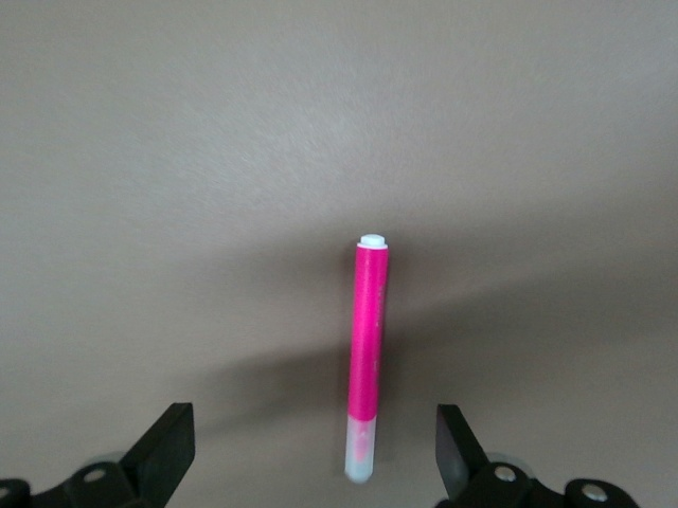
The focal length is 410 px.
Question: So which is further, the point at (232,108) or the point at (157,459)?
A: the point at (157,459) B: the point at (232,108)
Answer: B

Question: How far from the pink marker at (367,360) is the point at (79,50)?
A: 63 millimeters B: 113 millimeters C: 202 millimeters
Answer: C

Question: distance from camera to the pink marker at (367,360)?
A: 113 millimeters B: 206 millimeters
Answer: B

Question: Which sits closer to the camera, the point at (79,50) or the point at (609,355), in this frame?
A: the point at (79,50) B: the point at (609,355)
Answer: A

Question: What's the depth to the point at (585,69)?
A: 129 millimeters B: 197 millimeters C: 85 millimeters D: 300 millimeters
Answer: B

Question: I'd like the distance from the camera to the point at (474,151).
A: 202 millimeters B: 95 millimeters C: 139 millimeters
Answer: A

